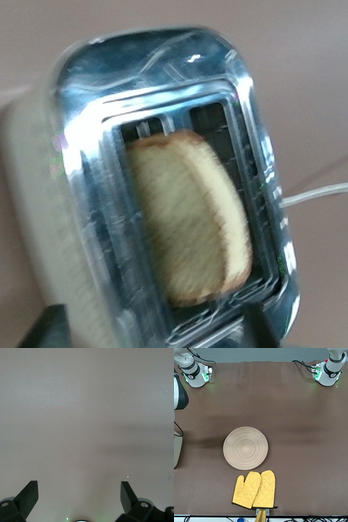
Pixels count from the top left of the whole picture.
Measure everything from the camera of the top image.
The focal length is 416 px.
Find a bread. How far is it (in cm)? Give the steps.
Location: (188, 218)
Edge pixels: (174, 132), (213, 300)
Size in pixels = sqrt((213 - 174)^2 + (300 - 132)^2) = 172 px
Actual size ≈ 11.1 cm
Depth = focal length * actual size / size in pixels = 416 * 11.1 / 172 = 26.8 cm
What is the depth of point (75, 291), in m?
0.31
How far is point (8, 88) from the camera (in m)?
0.38
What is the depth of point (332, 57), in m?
0.64
